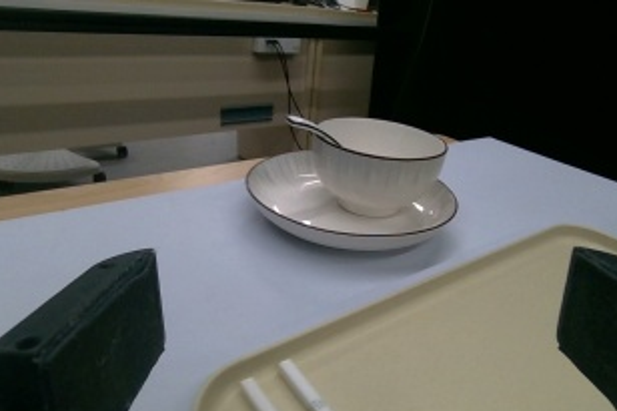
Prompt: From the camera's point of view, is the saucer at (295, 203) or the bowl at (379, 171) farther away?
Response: The saucer.

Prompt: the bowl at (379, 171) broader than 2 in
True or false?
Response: True.

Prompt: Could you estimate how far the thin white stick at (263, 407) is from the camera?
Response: About 0.198 m.

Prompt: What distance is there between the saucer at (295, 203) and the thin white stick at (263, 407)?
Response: About 0.216 m.

